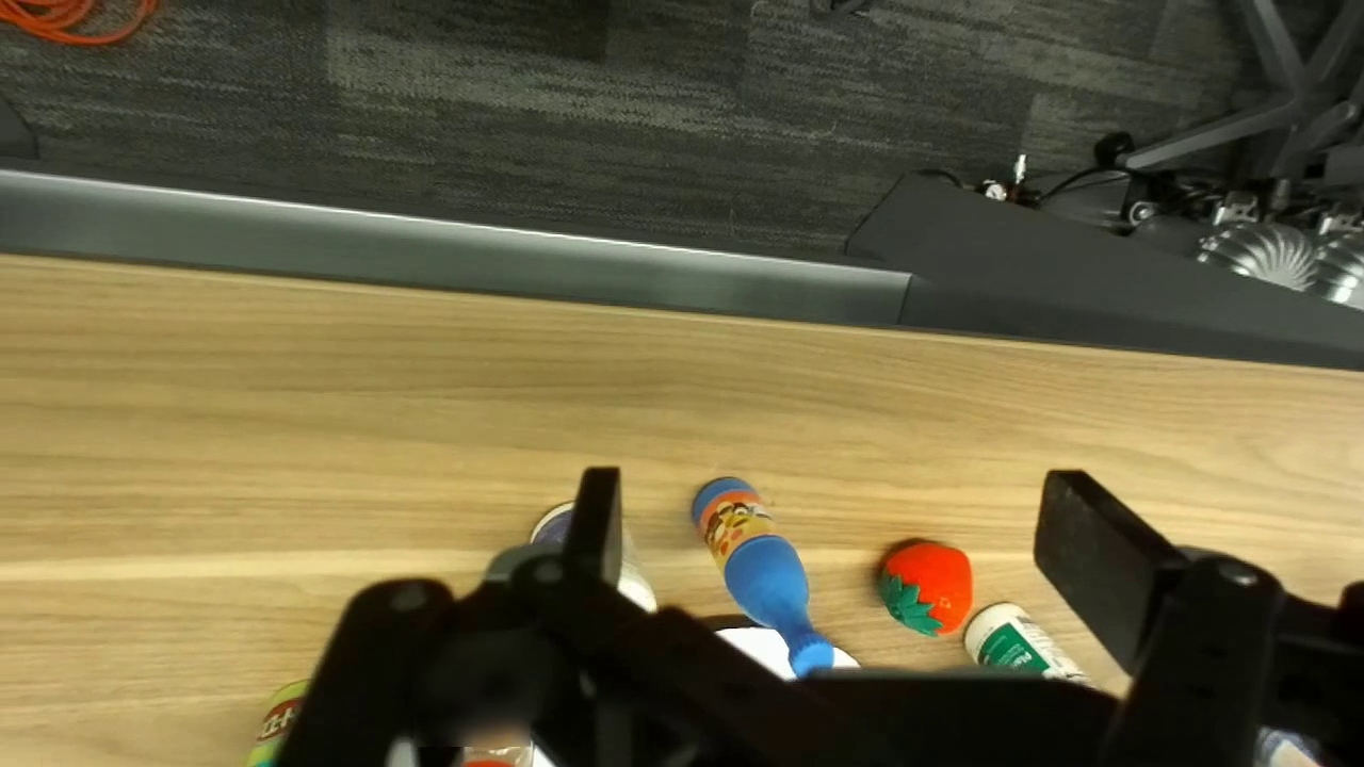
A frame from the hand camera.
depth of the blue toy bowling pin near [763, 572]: 31.1 cm
